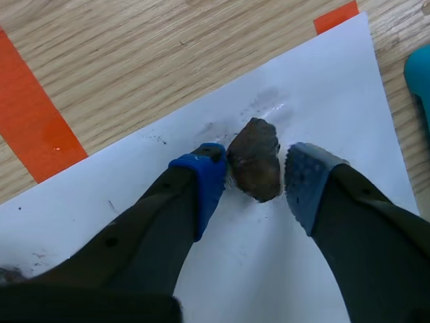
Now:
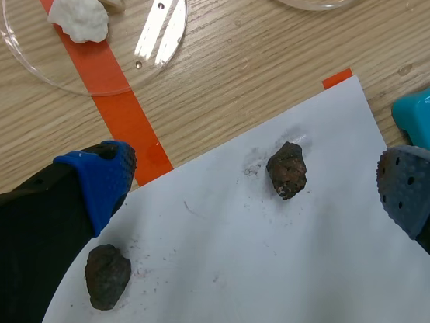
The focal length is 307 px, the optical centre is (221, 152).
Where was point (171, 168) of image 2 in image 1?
[85, 155]
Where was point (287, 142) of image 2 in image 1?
[255, 117]
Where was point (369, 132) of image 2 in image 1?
[372, 98]
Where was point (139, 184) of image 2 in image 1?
[36, 180]
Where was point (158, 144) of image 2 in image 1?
[61, 119]
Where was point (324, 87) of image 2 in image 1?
[317, 30]
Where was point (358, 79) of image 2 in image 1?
[366, 18]
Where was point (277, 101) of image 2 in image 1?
[245, 51]
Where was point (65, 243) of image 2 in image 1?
on the gripper
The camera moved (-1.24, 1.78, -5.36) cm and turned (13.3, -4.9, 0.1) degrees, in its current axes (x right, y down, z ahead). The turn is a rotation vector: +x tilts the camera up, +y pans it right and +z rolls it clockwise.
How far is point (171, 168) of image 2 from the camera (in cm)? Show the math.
In image 1: (85, 155)
Lens distortion: small
With the camera's turn undone = (85, 155) rotated by (-13.3, 4.9, -0.1) degrees = (112, 227)
Shift in x = 112 - 171 = -59 px
Pixels from centre = 112 - 221 = -109 px
Depth = (focal length * move right - pixels from centre * move ahead) / shift = (307 * (-1.24) - (-109) * (-5.36)) / (-59) = (-380.68 - 584.24) / (-59) = -964.92 / (-59) = 16.4 cm
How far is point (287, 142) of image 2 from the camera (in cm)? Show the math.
In image 1: (255, 117)
Lens distortion: small
With the camera's turn undone = (255, 117) rotated by (-13.3, 4.9, -0.1) degrees = (282, 189)
Shift in y = 189 - 142 = 47 px
Pixels from centre = 189 - 152 = 37 px
Depth = (focal length * move down - pixels from centre * move ahead) / shift = (307 * 1.78 - 37 * (-5.36)) / 47 = (546.46 - (-198.32)) / 47 = 744.78 / 47 = 15.8 cm
